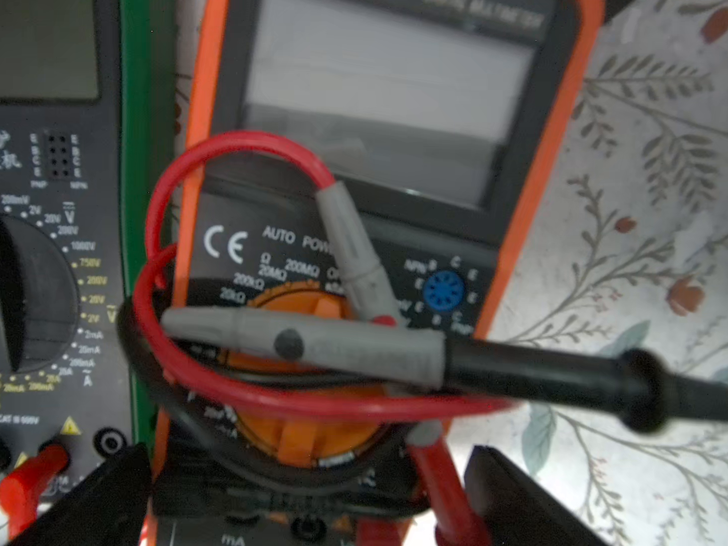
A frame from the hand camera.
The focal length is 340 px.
point (x=355, y=544) vs point (x=646, y=481) nearer camera:
Point (x=355, y=544)
measured depth of point (x=677, y=258):
13.7cm
farther from viewpoint point (x=23, y=106) vs point (x=687, y=21):
Point (x=687, y=21)
camera-to-point (x=421, y=465) distance:
7.3cm
estimated depth of point (x=307, y=249):
7.5cm
point (x=687, y=21) ↔ point (x=421, y=465) distance:
15.3cm
